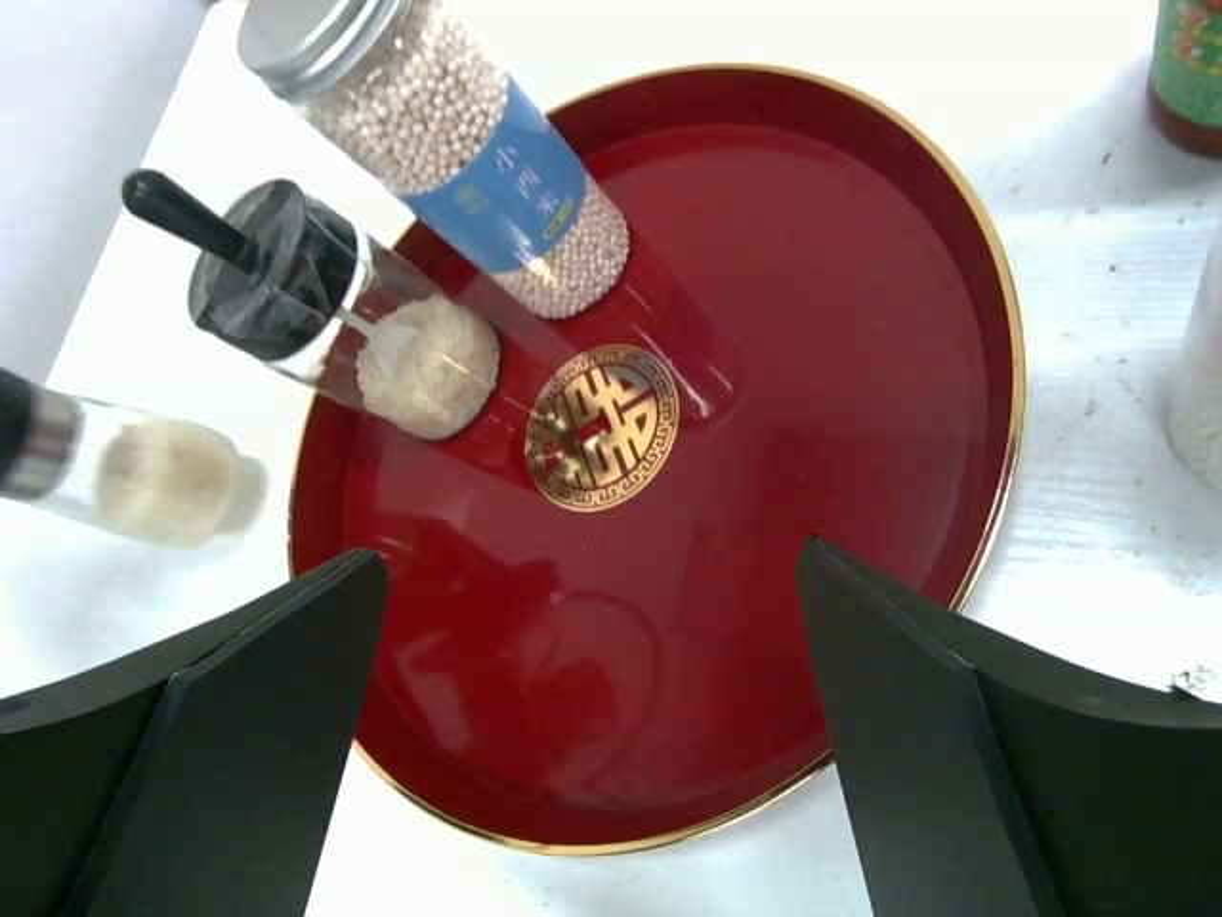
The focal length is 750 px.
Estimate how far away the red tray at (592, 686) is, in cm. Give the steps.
Actual span ≈ 28.6 cm
Opposite edges: (385, 774), (921, 136)
Span in pixels = √((921 - 385)² + (774 - 136)²) = 833 px
Distance = focal length × actual span / span in pixels = 750 × 28.6 / 833 = 25.8 cm
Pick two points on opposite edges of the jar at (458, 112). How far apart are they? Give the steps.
Actual span ≈ 5.2 cm
Opposite edges: (392, 189), (497, 68)
Span in pixels = √((497 - 392)² + (189 - 68)²) = 160 px
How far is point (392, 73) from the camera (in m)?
0.214
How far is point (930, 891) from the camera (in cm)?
8.8
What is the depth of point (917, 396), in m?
0.239
